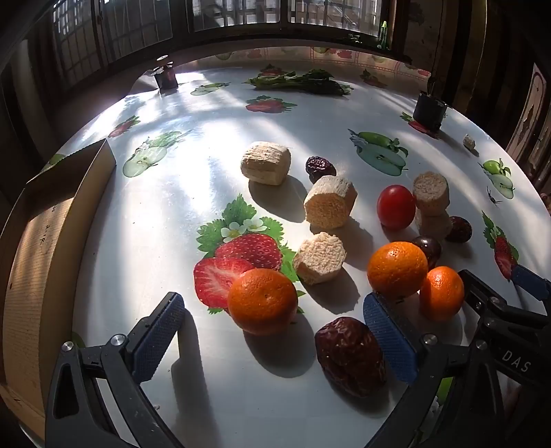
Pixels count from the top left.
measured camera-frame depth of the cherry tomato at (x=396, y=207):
0.124m
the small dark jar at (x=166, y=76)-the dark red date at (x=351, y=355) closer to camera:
the dark red date
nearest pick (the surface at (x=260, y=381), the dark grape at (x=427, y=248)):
the surface at (x=260, y=381)
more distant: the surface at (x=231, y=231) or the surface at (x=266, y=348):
the surface at (x=231, y=231)
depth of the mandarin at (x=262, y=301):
0.088m
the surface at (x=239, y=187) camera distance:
0.164m
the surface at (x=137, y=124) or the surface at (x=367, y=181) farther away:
the surface at (x=137, y=124)
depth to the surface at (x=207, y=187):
0.166m
